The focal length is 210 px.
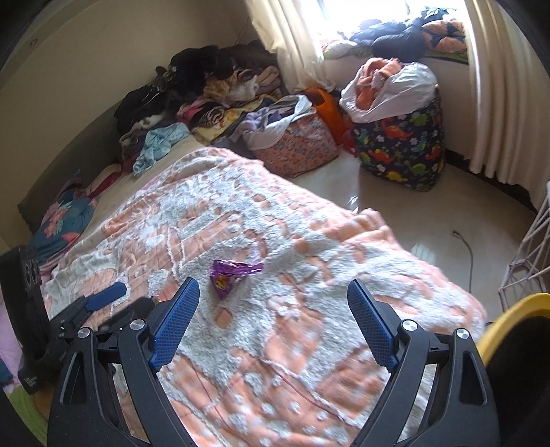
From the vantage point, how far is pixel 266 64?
1.306 metres

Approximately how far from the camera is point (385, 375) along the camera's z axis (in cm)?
12.7

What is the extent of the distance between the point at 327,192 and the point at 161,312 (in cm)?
111.8

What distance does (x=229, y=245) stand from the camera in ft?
0.937

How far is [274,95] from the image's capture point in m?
1.455

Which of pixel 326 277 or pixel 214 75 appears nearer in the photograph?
pixel 326 277

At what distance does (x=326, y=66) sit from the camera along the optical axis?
47.10 inches

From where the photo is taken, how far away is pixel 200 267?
279 mm

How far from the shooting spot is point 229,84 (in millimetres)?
1259

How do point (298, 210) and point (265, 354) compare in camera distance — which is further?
point (298, 210)

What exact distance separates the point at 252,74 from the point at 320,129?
0.684m

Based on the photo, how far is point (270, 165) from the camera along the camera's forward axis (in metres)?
1.280

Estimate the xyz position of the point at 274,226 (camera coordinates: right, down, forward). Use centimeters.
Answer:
(0.1, 0.0, 28.5)

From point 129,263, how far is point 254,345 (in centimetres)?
32.4

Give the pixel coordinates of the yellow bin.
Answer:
[515,315]

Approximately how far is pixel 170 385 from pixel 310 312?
186 millimetres

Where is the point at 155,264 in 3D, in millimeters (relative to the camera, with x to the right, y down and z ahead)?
(-203, 67, 318)

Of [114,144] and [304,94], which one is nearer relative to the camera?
[304,94]
